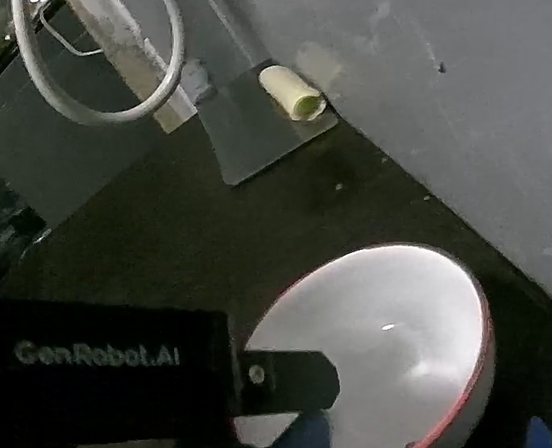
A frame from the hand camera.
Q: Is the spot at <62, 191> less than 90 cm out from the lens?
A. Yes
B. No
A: B
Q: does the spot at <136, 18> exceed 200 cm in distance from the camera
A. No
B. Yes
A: A
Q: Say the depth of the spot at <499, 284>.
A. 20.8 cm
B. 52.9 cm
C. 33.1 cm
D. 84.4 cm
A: A
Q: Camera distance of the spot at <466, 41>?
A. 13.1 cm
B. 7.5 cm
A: A
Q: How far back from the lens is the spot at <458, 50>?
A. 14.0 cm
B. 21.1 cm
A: A
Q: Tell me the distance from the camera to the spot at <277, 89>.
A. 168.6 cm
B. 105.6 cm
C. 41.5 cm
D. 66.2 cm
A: C
